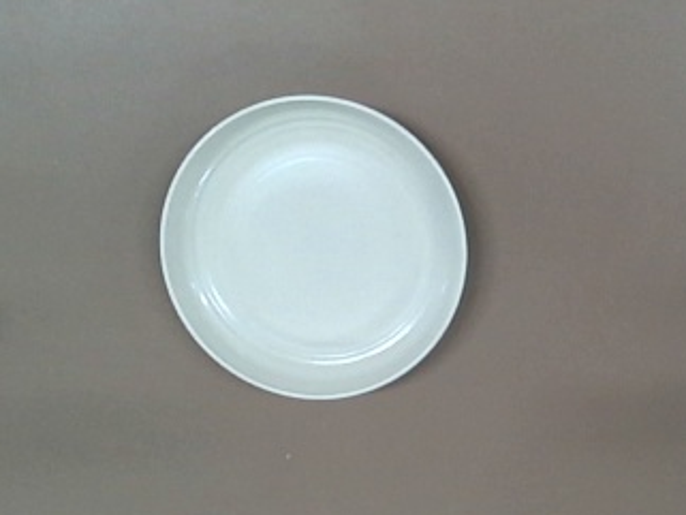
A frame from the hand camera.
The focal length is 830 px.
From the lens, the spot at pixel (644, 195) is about 520 mm away.
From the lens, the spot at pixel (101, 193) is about 581 mm away.
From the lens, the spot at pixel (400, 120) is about 537 mm away.
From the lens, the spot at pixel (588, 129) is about 518 mm away.
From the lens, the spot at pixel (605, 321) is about 539 mm away.
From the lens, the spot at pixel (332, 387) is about 562 mm away.
